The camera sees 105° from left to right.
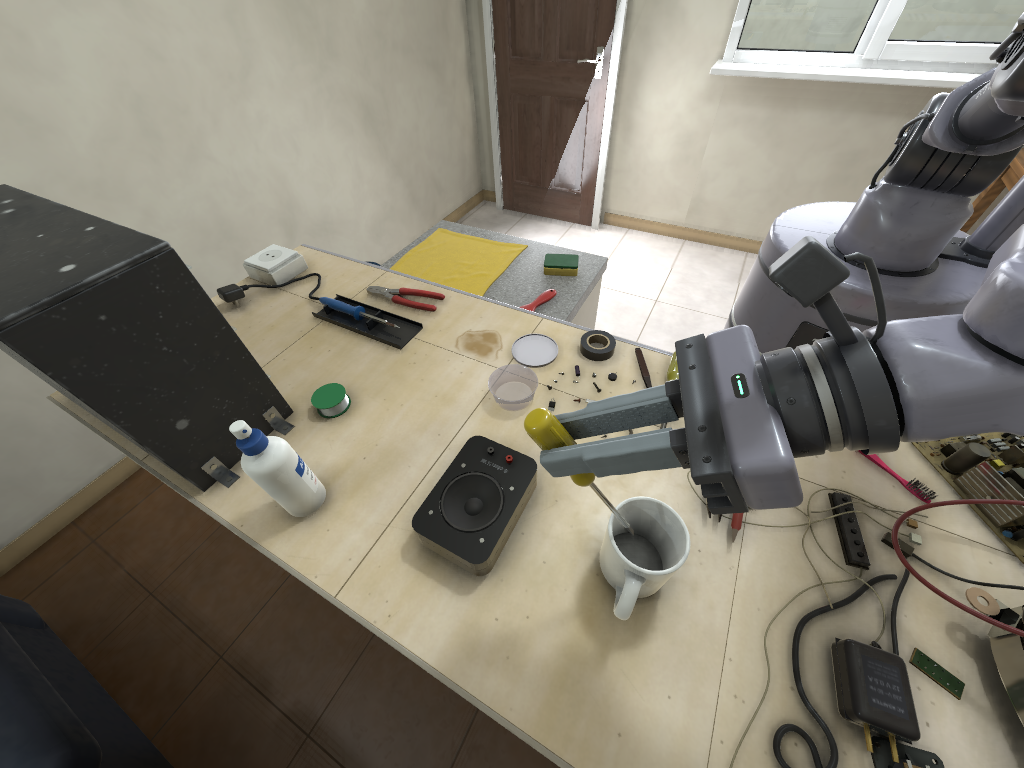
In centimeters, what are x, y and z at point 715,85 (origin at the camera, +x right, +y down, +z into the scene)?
(115.9, -169.9, 224.3)

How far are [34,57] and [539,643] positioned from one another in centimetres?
203.4

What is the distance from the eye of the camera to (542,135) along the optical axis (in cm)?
277.8

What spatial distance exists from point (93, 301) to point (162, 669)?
149.2 centimetres

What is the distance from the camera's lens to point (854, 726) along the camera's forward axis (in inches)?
14.41

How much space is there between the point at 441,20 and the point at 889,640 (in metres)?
3.322

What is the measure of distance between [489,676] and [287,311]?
768 mm

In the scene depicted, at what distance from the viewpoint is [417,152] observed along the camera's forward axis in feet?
8.568

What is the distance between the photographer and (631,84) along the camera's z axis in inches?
95.45

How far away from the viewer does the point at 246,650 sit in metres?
1.279

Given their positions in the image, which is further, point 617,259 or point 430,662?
point 617,259

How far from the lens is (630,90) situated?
2.447m

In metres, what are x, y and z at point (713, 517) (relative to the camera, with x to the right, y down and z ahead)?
(0.257, 0.170, 0.502)

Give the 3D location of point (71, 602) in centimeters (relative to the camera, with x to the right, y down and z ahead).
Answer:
(-156.3, 77.5, 139.8)

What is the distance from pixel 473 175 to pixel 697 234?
1.814 metres

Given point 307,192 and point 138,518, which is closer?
point 138,518

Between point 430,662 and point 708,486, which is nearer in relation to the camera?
point 708,486

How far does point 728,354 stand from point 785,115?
9.182ft

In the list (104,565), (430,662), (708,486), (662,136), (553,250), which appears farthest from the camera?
(662,136)

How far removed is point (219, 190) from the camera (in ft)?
5.528

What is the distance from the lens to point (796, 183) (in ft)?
7.764

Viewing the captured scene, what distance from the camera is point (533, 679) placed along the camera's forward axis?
39.9cm

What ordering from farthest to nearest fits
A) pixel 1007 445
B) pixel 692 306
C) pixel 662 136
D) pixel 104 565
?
pixel 662 136 → pixel 692 306 → pixel 104 565 → pixel 1007 445
